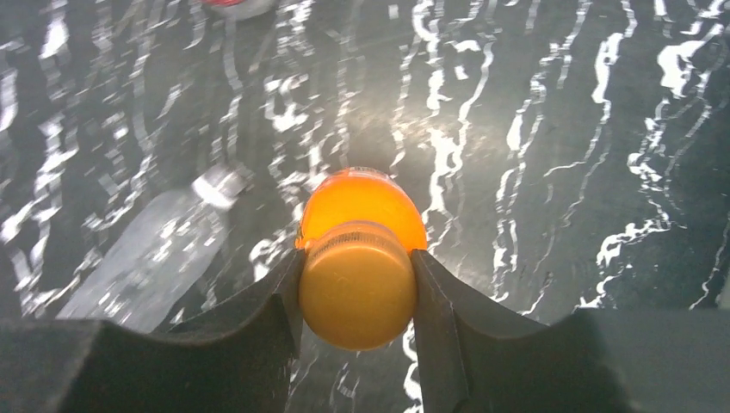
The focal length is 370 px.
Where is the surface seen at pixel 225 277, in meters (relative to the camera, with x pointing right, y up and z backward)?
(-0.120, -0.057, -0.318)

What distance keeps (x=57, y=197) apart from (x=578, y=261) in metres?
0.44

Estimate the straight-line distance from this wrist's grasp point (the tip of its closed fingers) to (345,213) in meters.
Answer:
0.02

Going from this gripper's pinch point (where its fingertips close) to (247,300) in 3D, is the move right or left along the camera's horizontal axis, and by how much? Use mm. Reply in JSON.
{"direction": "left", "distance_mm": 27}

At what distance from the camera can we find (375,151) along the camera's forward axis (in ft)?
0.98

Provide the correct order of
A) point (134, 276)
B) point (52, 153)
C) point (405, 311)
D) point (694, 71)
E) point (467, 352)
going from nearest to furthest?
point (467, 352) < point (405, 311) < point (134, 276) < point (694, 71) < point (52, 153)

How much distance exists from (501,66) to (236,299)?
0.27 m

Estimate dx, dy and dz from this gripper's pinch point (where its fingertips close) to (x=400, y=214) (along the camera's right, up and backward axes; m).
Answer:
(0.017, 0.017, -0.007)

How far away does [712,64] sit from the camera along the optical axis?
284 millimetres

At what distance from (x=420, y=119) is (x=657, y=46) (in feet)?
0.62

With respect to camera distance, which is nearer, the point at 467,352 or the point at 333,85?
the point at 467,352

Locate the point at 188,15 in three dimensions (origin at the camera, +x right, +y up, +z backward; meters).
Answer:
(-0.137, 0.151, -0.287)

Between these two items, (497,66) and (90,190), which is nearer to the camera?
(497,66)

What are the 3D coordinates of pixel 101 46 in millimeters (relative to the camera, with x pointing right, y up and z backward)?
(-209, 129, -292)

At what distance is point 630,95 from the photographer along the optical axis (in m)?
0.29

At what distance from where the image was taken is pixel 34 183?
309 millimetres

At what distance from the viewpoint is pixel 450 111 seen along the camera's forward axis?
0.29m

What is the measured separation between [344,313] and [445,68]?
0.753 ft

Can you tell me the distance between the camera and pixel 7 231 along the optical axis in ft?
1.04

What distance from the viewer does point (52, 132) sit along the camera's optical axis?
0.30 meters

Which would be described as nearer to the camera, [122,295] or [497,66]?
[122,295]

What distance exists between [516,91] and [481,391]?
0.28m

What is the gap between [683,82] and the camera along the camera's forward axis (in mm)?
286

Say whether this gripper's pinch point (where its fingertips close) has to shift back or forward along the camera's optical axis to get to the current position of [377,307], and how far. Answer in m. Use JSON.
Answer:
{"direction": "back", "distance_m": 0.025}

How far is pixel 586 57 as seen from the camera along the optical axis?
0.28 metres

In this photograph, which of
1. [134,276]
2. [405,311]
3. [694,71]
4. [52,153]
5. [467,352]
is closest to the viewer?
[467,352]

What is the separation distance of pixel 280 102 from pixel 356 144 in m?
0.07
